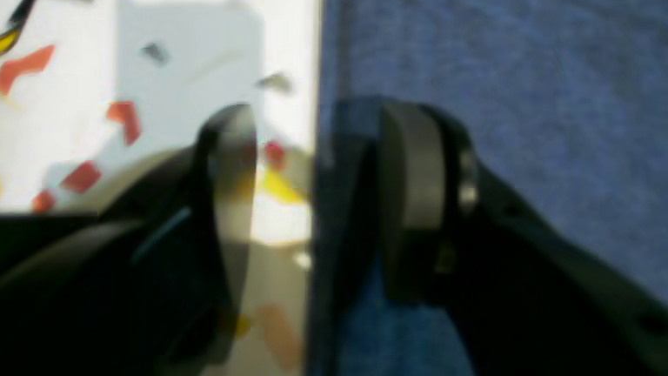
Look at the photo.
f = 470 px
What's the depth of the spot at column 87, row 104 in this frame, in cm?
13.2 cm.
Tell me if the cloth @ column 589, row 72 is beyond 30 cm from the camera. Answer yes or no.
No.
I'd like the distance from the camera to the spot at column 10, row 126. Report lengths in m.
0.132 m.
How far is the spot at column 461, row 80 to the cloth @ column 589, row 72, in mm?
35 mm.
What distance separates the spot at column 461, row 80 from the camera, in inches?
5.0 in.
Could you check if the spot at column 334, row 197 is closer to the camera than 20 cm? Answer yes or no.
Yes.
